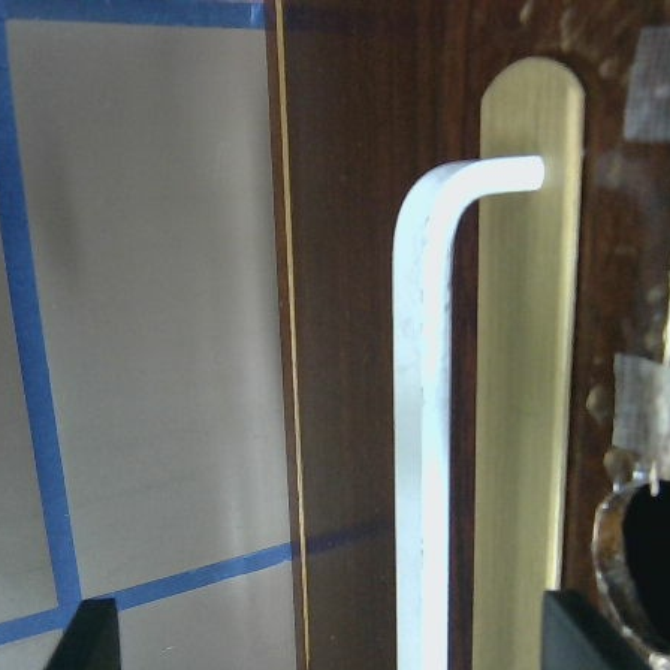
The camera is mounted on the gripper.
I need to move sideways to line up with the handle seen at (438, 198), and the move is 2.3 cm right.
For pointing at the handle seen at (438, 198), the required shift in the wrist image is up.
